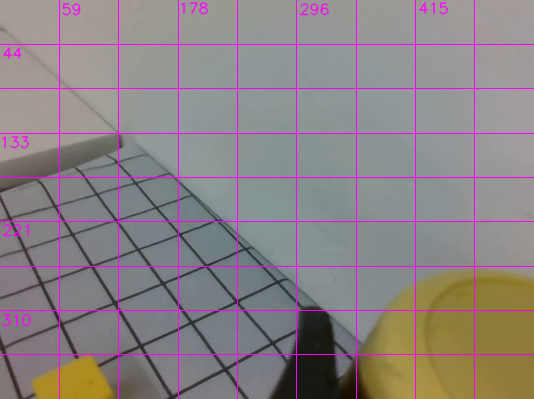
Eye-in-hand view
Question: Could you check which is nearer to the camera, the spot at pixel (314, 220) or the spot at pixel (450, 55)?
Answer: spot at pixel (450, 55)

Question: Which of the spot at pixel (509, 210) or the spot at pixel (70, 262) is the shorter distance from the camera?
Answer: spot at pixel (509, 210)

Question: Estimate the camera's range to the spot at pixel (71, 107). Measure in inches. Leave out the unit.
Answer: 26.1

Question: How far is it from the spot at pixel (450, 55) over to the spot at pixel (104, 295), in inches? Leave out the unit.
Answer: 11.7

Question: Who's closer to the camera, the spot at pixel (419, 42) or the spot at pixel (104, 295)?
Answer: spot at pixel (419, 42)

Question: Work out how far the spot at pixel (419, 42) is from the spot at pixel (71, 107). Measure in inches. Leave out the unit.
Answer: 20.9

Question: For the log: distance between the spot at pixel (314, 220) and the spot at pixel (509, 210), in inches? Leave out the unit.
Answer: 5.7

